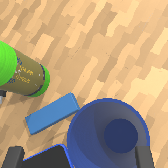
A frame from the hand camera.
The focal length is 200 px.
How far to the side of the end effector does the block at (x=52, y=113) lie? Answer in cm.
5.1 cm left, approximately.
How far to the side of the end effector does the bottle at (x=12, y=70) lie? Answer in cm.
8.4 cm left, approximately.
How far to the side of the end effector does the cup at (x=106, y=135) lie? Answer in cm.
2.5 cm right, approximately.
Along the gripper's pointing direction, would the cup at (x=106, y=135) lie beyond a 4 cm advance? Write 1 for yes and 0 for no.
1
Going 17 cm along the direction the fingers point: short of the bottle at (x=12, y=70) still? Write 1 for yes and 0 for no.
0
